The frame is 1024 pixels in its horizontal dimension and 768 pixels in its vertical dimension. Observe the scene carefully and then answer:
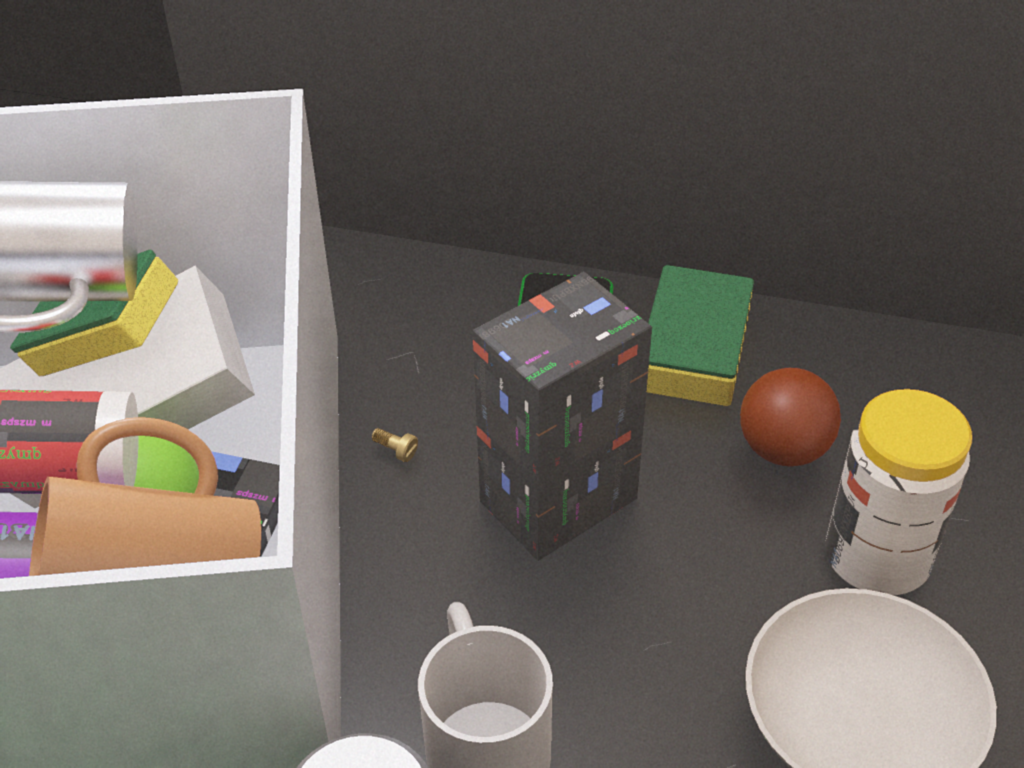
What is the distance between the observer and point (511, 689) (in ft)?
2.56

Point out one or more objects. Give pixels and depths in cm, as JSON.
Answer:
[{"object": "sponge", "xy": [100, 324], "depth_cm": 84.2}, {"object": "bowl", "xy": [868, 685], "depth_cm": 80.1}]

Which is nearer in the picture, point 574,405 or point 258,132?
point 574,405

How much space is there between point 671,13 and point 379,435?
0.49 meters

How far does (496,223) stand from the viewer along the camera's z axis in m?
1.39

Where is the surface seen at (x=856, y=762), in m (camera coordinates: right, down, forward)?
(0.196, 0.215, 0.766)

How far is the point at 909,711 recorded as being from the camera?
78.9 centimetres

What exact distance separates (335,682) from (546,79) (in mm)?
672

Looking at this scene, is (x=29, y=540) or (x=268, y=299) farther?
(x=268, y=299)

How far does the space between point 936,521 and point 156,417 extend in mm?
490

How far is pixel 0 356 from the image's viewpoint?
99.3 cm

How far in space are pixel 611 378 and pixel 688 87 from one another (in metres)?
0.51

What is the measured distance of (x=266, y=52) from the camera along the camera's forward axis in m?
1.31

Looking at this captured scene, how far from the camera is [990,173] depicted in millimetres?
1204

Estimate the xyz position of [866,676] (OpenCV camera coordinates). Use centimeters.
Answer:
(21.2, 17.5, 80.5)

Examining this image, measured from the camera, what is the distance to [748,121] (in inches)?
48.40

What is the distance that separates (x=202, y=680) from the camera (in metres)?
0.66

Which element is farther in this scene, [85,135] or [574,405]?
[85,135]
